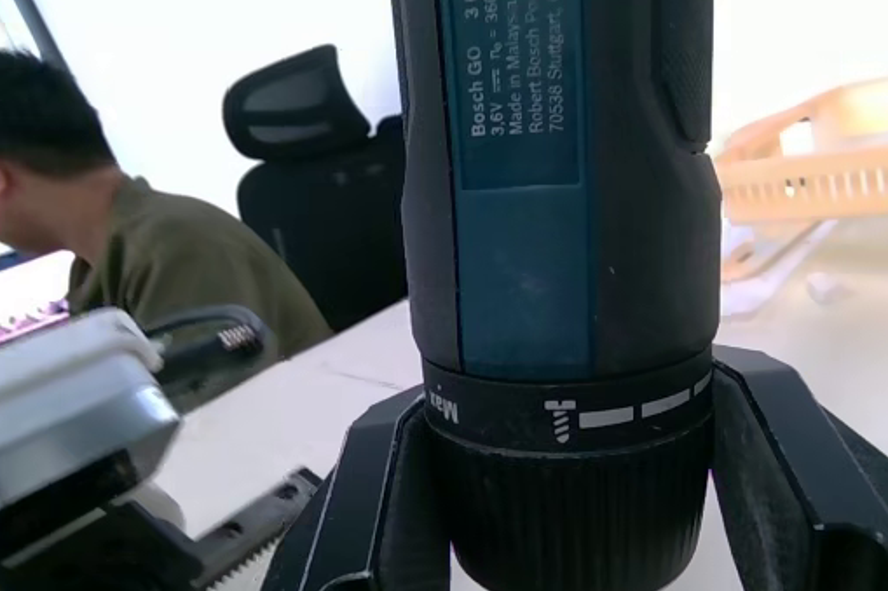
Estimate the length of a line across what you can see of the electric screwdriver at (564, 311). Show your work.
Actual span ≈ 3.6 cm
Opposite edges: (412, 316), (717, 308)
Span in pixels = √((717 - 412)² + (316 - 308)²) = 305 px
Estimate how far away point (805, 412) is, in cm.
7.3
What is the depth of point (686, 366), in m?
0.08
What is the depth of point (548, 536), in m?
0.08
